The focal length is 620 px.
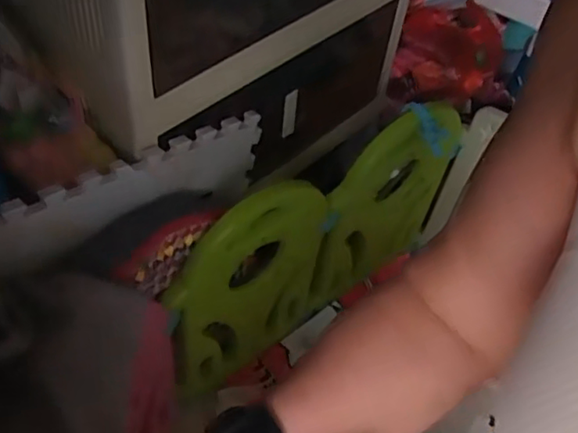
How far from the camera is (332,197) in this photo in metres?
1.240

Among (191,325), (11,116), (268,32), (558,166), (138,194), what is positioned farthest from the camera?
(191,325)

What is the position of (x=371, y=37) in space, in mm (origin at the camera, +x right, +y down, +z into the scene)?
(176, -388, 1352)

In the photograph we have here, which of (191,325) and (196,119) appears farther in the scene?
(191,325)

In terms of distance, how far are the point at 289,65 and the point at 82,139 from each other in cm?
41.5

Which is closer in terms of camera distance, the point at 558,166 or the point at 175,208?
the point at 558,166

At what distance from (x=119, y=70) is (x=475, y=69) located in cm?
93.5

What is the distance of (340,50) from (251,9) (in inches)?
11.91

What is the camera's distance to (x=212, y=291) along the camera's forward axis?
114.7cm

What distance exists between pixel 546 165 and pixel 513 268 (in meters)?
0.066

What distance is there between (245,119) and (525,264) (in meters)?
0.840

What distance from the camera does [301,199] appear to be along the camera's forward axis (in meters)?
1.118

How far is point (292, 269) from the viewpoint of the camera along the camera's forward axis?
4.294 ft

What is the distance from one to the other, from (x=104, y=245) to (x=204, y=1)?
0.414 metres

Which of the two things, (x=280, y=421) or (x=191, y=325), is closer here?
(x=280, y=421)

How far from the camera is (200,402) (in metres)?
1.402

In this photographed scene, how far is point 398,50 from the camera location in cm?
150.4

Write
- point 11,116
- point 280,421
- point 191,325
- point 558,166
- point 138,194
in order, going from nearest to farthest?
point 558,166
point 280,421
point 11,116
point 138,194
point 191,325

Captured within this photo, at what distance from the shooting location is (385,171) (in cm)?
128.7

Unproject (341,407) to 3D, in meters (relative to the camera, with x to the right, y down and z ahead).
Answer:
(0.030, 0.111, 0.373)

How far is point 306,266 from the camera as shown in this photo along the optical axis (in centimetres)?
135.6

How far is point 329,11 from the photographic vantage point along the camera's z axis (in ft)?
3.811

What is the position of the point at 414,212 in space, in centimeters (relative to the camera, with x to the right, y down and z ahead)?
(31.4, -1.0, 160.6)
